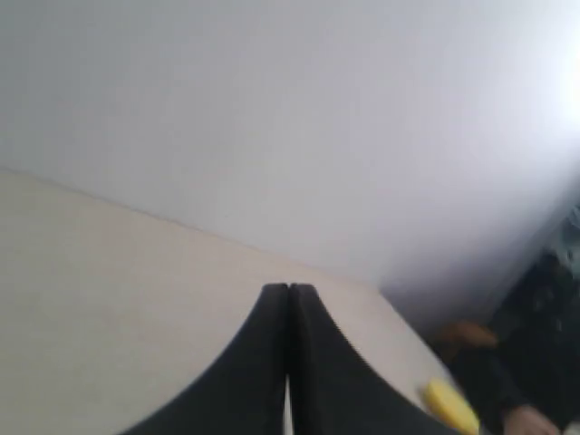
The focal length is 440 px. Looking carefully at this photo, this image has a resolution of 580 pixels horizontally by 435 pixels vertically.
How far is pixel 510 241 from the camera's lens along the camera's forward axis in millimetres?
1354

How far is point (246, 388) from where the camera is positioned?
0.229ft

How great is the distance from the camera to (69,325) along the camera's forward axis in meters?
0.43

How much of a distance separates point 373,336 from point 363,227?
254mm

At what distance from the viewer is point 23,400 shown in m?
0.34

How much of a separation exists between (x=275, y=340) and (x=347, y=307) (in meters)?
0.85

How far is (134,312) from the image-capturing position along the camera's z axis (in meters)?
0.51

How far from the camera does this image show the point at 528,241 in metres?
1.41

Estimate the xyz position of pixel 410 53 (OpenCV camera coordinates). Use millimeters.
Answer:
(224, -266, 826)

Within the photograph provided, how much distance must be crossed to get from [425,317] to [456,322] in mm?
92

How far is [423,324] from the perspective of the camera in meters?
1.37

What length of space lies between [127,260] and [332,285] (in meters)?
0.50

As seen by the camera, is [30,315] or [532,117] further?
[532,117]

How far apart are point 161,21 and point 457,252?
990 millimetres

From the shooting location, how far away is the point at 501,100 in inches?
39.89

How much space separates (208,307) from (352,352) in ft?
1.81

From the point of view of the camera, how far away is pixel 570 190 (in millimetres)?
1363

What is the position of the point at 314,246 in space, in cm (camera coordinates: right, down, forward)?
(5.8, 10.9, 97.8)

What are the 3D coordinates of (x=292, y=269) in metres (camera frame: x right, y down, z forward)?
(0.008, 0.148, 0.912)

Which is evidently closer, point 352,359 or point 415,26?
point 352,359

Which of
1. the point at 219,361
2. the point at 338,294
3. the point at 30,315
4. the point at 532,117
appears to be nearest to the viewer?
the point at 219,361

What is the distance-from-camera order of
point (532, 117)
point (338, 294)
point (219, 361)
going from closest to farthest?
point (219, 361), point (338, 294), point (532, 117)

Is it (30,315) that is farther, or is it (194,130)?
(194,130)
